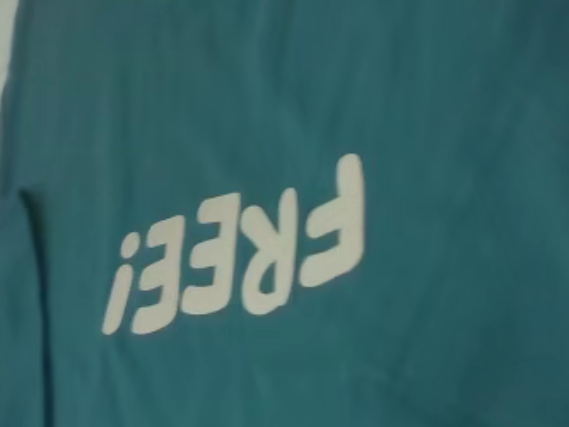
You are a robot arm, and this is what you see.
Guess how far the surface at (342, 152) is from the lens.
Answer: about 39.9 cm
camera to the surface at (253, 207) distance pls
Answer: about 43.3 cm
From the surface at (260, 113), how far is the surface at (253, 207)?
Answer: about 4.4 cm
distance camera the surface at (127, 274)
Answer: about 49.6 cm
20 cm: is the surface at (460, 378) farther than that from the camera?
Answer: yes
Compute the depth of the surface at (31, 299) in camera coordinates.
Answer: about 56.3 cm
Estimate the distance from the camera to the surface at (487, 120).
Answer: about 34.6 cm
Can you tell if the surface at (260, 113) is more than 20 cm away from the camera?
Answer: yes
